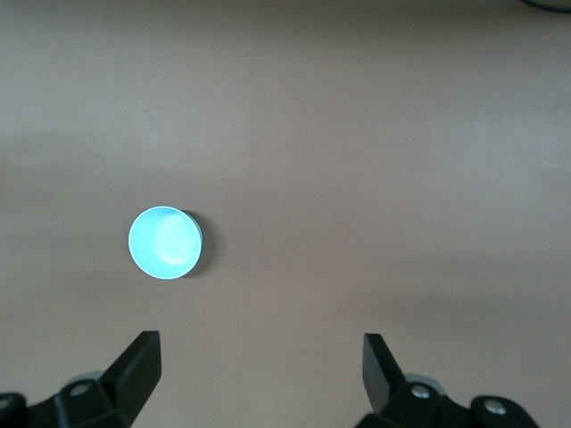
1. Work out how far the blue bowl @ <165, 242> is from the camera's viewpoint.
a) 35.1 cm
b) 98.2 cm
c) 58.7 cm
c)
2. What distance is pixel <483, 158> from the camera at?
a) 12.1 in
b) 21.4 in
b)
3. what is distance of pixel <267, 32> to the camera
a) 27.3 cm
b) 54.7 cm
b)
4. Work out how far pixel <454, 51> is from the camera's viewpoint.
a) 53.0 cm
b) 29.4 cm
a)
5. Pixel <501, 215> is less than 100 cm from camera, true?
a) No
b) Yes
b)
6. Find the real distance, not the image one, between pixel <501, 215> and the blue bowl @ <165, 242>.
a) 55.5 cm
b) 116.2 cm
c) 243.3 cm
a)
